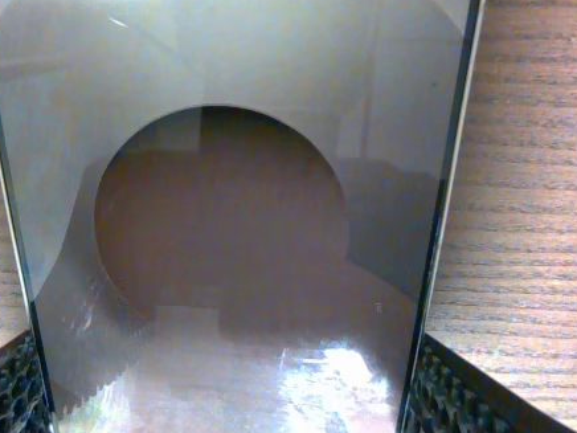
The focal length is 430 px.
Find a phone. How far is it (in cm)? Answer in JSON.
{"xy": [226, 101], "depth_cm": 7.3}
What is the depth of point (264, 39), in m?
0.070
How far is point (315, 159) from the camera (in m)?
0.077
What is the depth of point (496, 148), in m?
0.080
